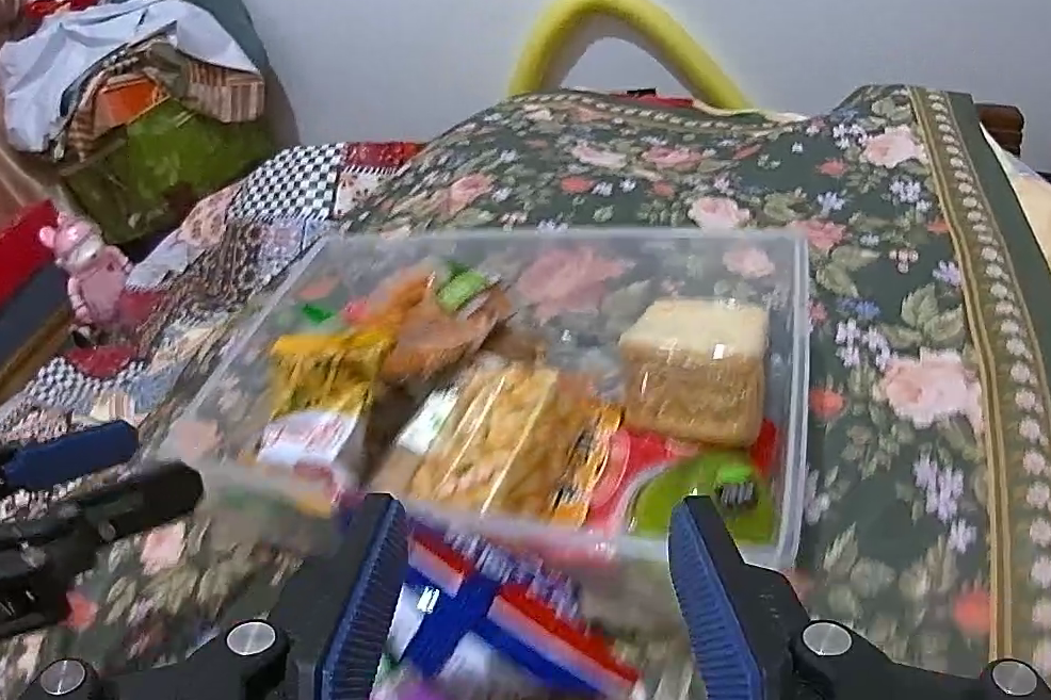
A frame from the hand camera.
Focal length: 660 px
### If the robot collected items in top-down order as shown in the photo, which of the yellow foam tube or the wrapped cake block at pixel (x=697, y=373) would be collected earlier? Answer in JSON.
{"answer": "the yellow foam tube"}

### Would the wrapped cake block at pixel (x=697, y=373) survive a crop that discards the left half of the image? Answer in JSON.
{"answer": "yes"}

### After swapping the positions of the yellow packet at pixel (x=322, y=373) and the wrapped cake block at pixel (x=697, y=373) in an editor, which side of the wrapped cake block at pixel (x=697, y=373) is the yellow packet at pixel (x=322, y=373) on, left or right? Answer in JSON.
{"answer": "right"}

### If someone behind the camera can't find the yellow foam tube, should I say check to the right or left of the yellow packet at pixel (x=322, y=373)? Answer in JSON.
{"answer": "right"}

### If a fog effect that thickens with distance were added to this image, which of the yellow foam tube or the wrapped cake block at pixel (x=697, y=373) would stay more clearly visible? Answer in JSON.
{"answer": "the wrapped cake block"}

